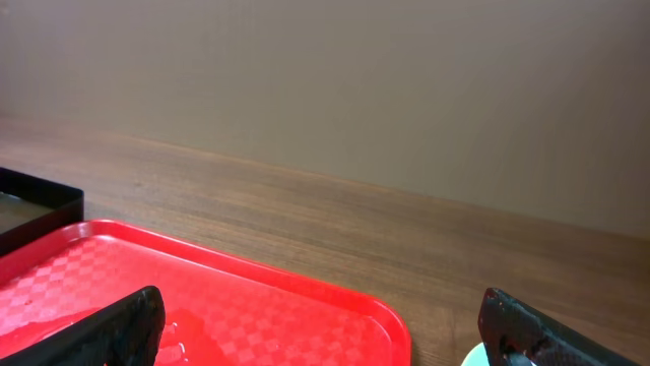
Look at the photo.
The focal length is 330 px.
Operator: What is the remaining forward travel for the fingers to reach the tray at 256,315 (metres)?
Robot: 0.166 metres
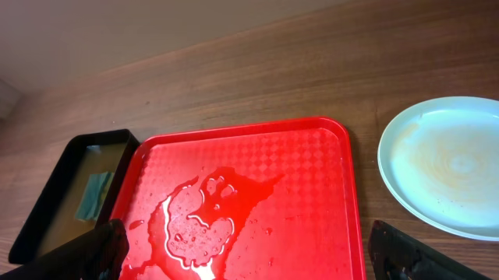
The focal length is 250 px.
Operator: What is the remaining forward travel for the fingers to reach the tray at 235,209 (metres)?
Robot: 0.238 metres
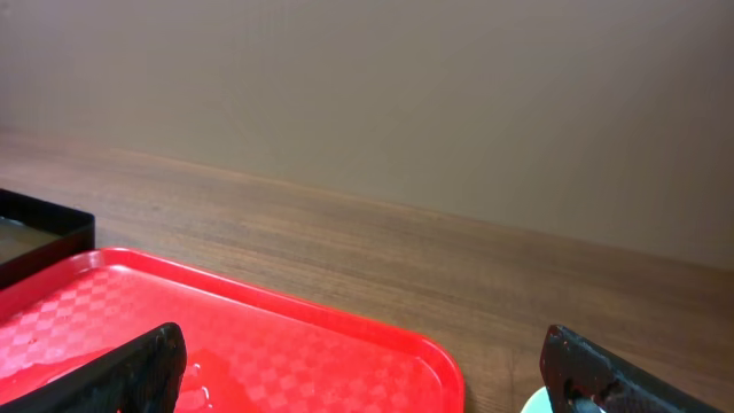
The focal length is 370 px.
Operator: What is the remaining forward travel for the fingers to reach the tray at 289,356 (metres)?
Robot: 0.166 metres
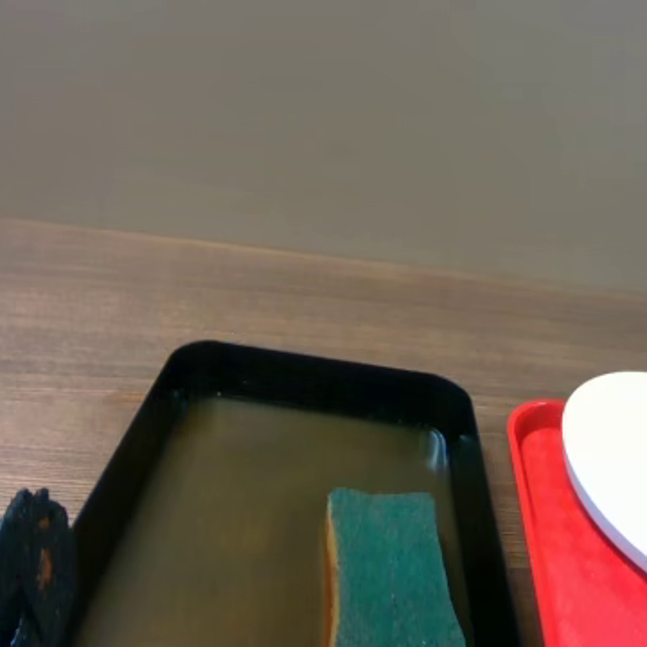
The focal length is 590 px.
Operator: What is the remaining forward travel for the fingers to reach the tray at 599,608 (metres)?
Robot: 0.126 metres
